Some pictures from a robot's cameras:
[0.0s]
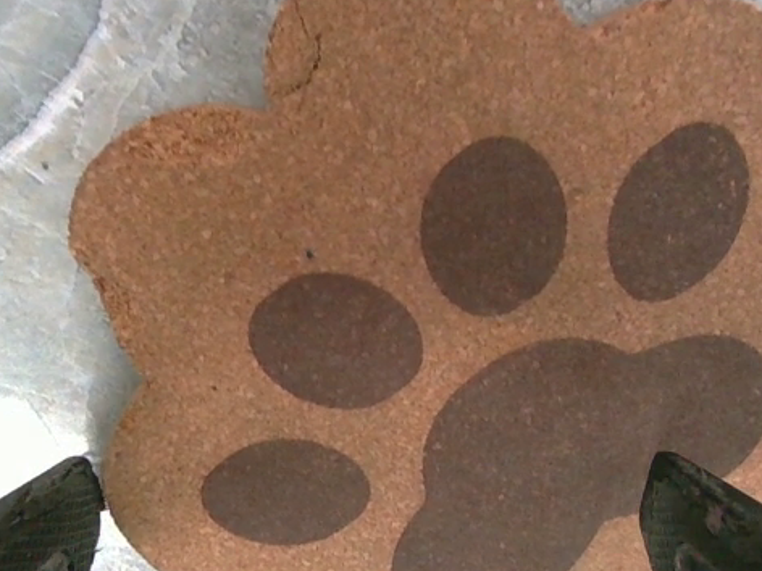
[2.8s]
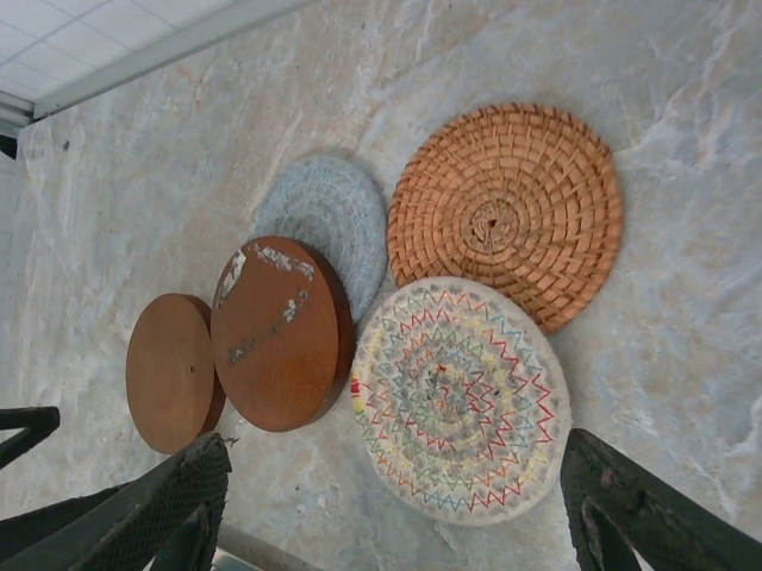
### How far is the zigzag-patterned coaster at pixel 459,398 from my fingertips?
11.1 cm.

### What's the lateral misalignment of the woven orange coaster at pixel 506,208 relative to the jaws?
4.9 cm right.

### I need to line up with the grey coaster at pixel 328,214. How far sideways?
3.6 cm left.

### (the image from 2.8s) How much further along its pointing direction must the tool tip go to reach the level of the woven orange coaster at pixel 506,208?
12.6 cm.

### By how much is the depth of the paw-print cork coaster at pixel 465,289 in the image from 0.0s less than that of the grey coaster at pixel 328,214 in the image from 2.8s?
17.0 cm.

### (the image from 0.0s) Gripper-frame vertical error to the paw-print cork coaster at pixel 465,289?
3.0 cm up.

